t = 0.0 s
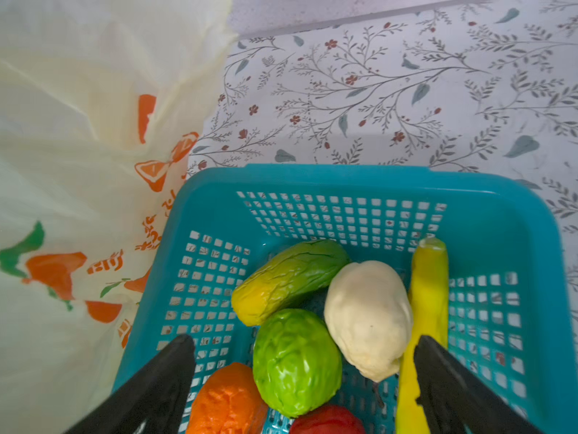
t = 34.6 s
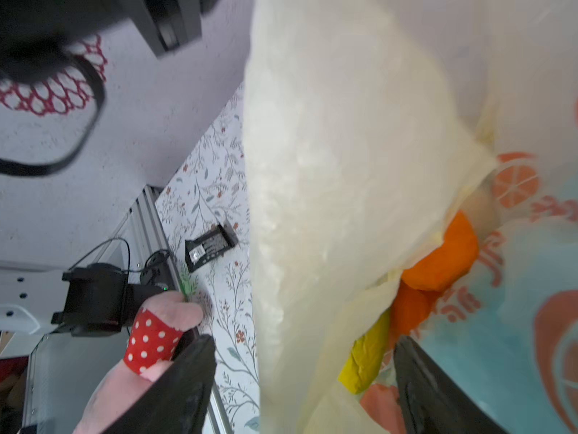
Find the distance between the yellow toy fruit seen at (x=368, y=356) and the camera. 5.8in
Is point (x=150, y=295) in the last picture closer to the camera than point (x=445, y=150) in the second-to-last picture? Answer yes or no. no
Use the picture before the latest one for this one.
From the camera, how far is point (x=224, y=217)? 9.4in
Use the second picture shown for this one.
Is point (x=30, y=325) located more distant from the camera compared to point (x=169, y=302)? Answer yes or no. no
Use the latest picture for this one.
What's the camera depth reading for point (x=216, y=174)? 19.2in
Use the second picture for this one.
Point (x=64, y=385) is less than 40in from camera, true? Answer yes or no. yes
